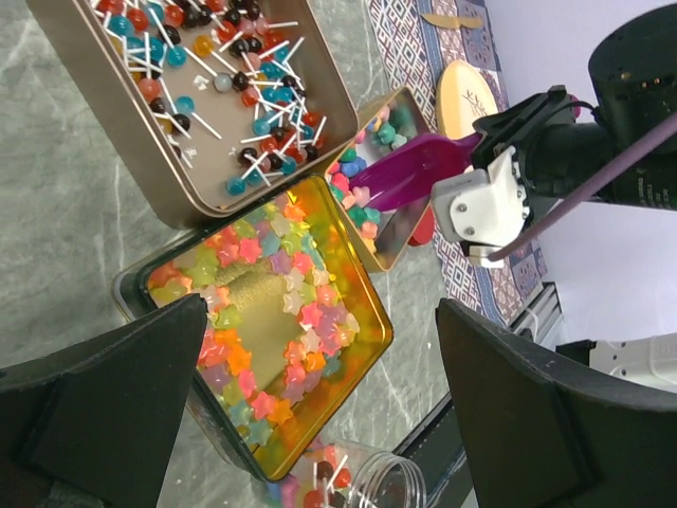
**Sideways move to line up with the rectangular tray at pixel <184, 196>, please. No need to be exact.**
left 9 cm

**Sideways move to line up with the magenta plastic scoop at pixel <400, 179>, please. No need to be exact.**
right 7 cm

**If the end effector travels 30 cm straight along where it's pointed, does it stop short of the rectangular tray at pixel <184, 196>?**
no

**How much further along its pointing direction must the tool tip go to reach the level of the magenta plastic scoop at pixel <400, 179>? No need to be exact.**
25 cm

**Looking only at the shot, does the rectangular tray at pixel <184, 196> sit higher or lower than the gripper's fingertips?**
higher

